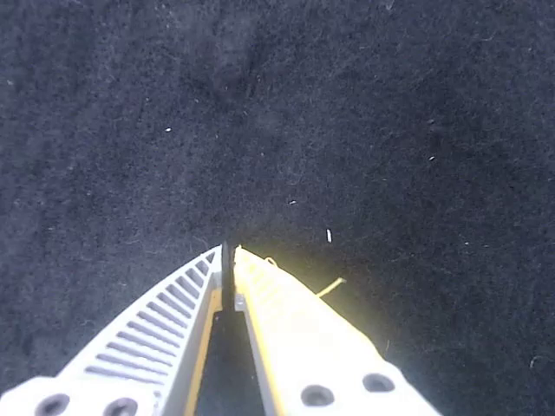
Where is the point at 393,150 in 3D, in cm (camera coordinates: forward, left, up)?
(13.6, -4.3, 1.8)

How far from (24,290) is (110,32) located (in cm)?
8.6

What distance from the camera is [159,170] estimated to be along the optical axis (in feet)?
0.419

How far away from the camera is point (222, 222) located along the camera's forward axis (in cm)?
12.9

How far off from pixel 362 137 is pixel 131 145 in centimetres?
7.7

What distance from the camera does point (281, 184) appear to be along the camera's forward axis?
0.131 meters

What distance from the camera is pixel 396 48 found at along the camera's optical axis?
0.137m

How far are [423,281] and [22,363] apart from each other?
0.131 metres

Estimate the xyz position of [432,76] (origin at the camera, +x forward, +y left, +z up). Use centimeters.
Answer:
(13.8, -5.8, 4.4)

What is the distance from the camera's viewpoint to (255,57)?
13.3 cm

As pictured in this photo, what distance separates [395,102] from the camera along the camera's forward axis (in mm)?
137

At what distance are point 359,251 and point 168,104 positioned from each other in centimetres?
8.0

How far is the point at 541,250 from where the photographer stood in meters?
0.140

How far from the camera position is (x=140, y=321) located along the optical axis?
0.091m

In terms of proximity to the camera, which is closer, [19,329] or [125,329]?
[125,329]

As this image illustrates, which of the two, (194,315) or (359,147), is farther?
(359,147)

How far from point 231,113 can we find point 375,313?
82 millimetres

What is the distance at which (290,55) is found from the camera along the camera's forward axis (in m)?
0.134

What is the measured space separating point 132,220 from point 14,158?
41 millimetres

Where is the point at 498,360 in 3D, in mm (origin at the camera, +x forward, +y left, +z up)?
(136, -80, -54)
